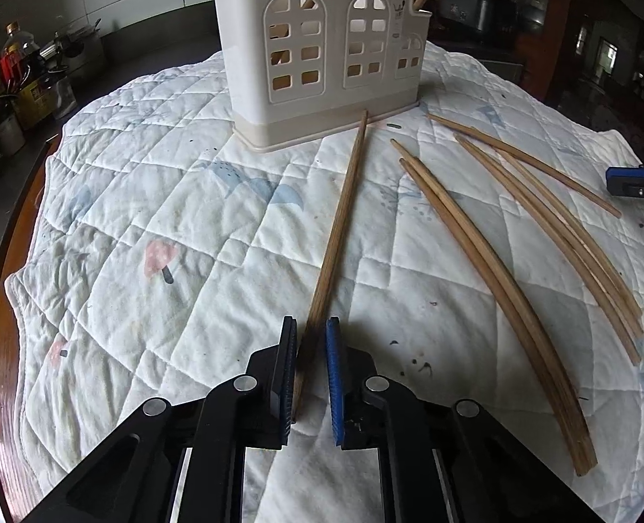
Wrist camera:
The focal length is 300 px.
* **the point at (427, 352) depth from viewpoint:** 12.4 cm
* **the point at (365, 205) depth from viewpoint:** 17.9 cm
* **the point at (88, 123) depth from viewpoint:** 28.7 cm
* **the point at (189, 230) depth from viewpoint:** 16.8 cm
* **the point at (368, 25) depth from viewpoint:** 16.7 cm
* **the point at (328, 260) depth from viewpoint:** 15.2 cm
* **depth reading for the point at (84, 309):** 13.3 cm
